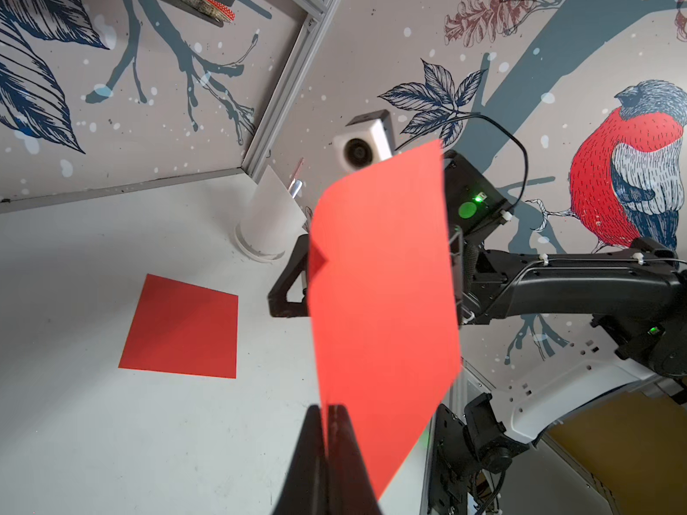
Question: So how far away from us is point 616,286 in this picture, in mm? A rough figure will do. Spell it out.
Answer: three hundred sixteen millimetres

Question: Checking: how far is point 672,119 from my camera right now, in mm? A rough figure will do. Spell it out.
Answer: five hundred forty-five millimetres

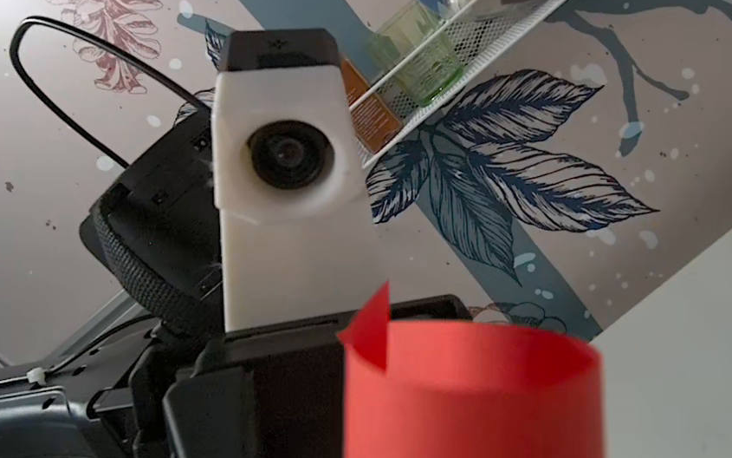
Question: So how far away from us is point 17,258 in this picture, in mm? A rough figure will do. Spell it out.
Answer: seven hundred twenty-eight millimetres

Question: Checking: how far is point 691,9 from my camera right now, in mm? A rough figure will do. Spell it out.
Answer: five hundred ninety-three millimetres

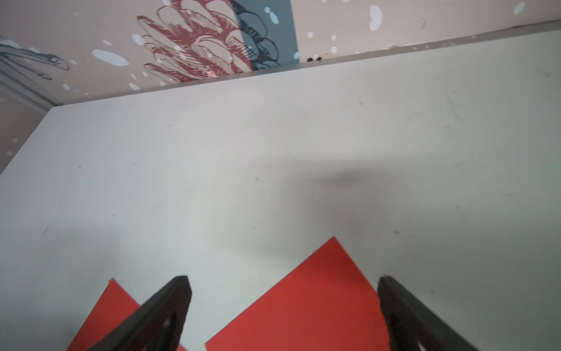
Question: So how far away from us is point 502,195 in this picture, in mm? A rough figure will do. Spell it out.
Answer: one hundred sixty-five millimetres

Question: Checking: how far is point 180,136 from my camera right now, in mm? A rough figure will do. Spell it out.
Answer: three hundred one millimetres

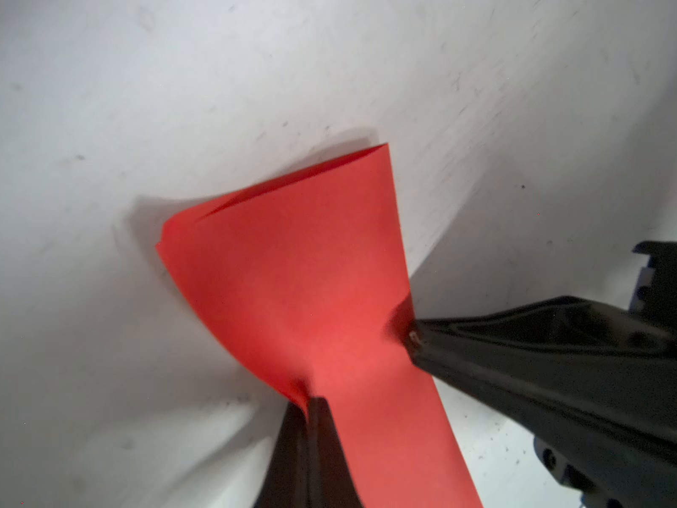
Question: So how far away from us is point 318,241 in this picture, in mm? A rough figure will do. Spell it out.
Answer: eighty-six millimetres

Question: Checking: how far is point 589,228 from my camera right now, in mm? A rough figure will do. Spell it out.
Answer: one hundred fifty-seven millimetres

